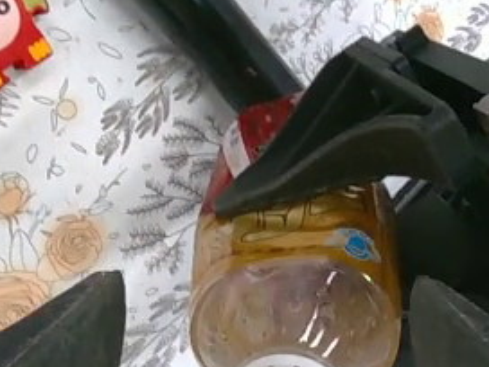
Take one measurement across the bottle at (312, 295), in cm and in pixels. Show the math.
Physical size ~ 6.5 cm
Endpoints: (193, 295), (400, 295)
Apparent size = 400 - 193 = 207 px
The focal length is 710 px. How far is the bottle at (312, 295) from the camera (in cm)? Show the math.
Distance = focal length * physical size / apparent size = 710 * 6.5 / 207 = 22.3 cm
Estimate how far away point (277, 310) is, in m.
0.21
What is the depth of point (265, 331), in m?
0.20
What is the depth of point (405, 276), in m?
0.24
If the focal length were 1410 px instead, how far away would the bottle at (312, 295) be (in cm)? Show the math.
Distance = focal length * physical size / apparent size = 1410 * 6.5 / 207 = 44.3 cm
